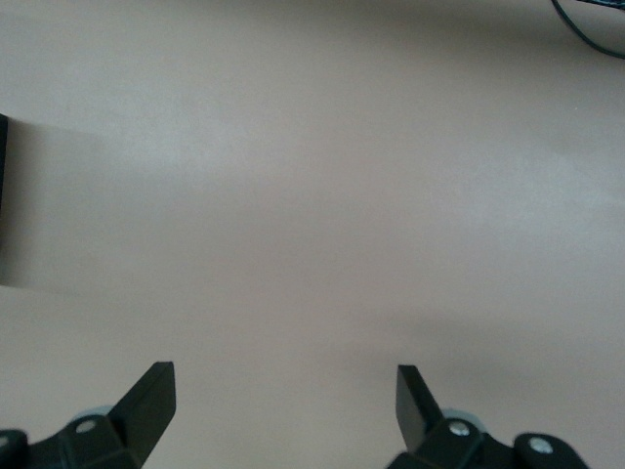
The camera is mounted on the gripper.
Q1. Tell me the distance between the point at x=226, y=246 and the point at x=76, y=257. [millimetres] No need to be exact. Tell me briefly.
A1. About 236 mm apart.

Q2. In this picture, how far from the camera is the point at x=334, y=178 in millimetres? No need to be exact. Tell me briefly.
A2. Roughly 581 mm from the viewpoint.

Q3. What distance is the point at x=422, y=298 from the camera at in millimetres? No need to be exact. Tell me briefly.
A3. Somewhere near 596 mm.

